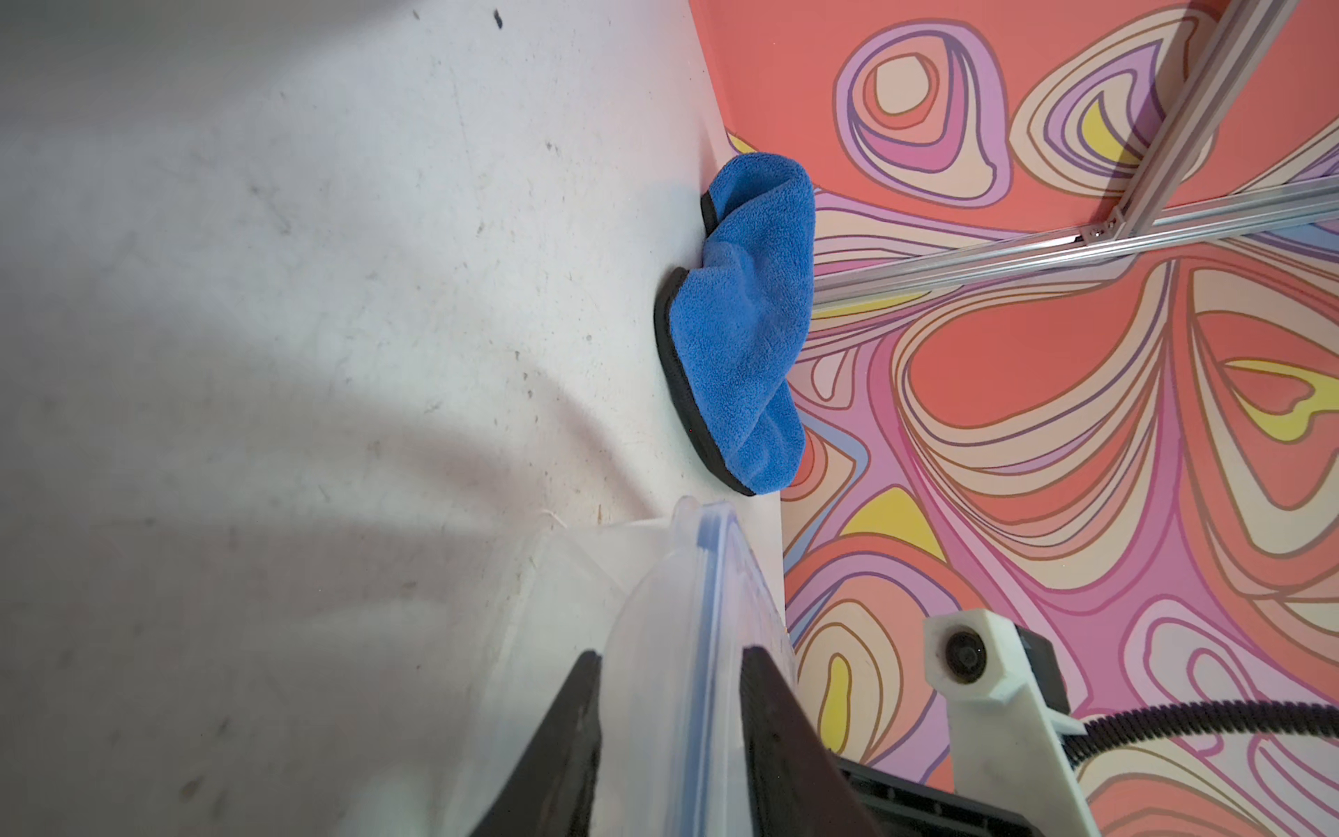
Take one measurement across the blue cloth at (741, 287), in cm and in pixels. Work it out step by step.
True size ≈ 22.2 cm
Opposite edges: (732, 474), (748, 153)
Apparent size = √((748 - 732)² + (474 - 153)²) = 321 px
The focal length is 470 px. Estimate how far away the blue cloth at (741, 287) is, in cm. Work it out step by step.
Depth = focal length · true size / apparent size = 470 · 22.2 / 321 = 32.5 cm
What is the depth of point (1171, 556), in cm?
47.0
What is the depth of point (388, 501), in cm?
9.4
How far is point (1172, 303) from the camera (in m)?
0.559
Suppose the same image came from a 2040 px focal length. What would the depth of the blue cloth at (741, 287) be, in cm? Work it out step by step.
Depth = focal length · true size / apparent size = 2040 · 22.2 / 321 = 141.1 cm
